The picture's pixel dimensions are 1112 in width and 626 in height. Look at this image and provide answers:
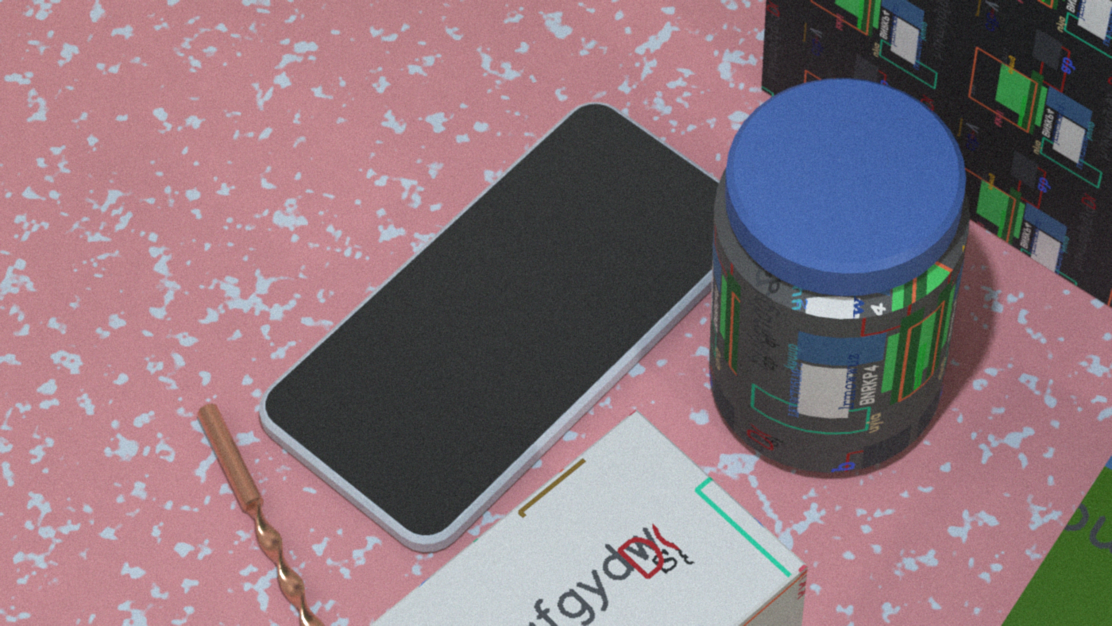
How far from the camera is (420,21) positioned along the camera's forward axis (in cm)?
94.8

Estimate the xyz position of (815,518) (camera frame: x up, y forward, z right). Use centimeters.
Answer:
(-6.0, 84.5, 7.6)

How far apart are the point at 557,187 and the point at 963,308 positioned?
0.132m

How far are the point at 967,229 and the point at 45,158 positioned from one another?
1.011 feet

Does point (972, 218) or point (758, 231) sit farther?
point (972, 218)

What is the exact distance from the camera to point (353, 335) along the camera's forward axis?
87.3 cm

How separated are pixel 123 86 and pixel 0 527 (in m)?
0.164

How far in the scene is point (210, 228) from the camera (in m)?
0.906

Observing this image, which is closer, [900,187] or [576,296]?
[900,187]

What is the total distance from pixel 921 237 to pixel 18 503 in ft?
0.928

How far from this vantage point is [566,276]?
2.896ft

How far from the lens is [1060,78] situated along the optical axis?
2.675 feet

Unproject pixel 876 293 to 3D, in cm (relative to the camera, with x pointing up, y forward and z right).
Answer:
(0.5, 77.4, 8.6)

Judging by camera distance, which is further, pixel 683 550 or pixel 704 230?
pixel 704 230

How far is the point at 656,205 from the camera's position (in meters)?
0.896

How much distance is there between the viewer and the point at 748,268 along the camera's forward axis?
2.564ft

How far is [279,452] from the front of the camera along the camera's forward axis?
861 mm
